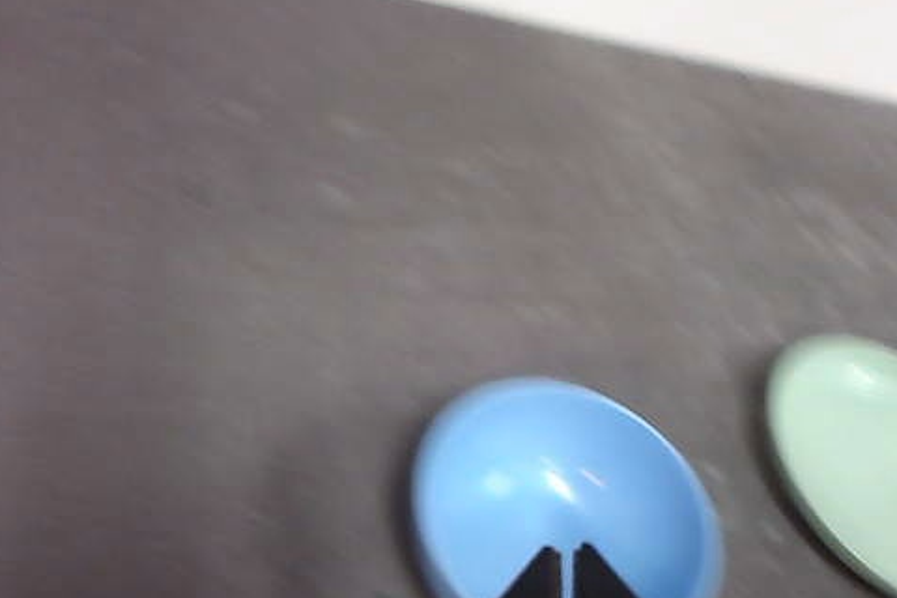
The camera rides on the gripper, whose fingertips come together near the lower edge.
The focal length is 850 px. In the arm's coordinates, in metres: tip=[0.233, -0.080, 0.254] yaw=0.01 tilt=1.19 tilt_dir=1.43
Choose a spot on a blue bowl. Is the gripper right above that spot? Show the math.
Blue bowl: at (565, 507)
Where the gripper would land: below the picture
Gap right in the picture ≈ 0.075 m
Gap up in the picture ≈ 0.179 m
Picture right, in the arm's axes = (cos(yaw), sin(yaw)) = (cos(0.01), sin(0.01)) = (1.000, 0.010)
Picture up, in the arm's axes = (-sin(yaw), cos(yaw)) = (-0.010, 1.000)
Move = gap right × picture right + gap up × picture up = 0.075 × (1.000, 0.010) + 0.179 × (-0.010, 1.000) = (0.073, 0.180) m
Target = tip + move = (0.233, -0.080) + (0.073, 0.180) = (0.306, 0.100) m
Length of the move = √(0.073² + 0.180²) = 0.194 m
Lined up (within 0.02 m)? 0.194 ≥ 0.02, so no
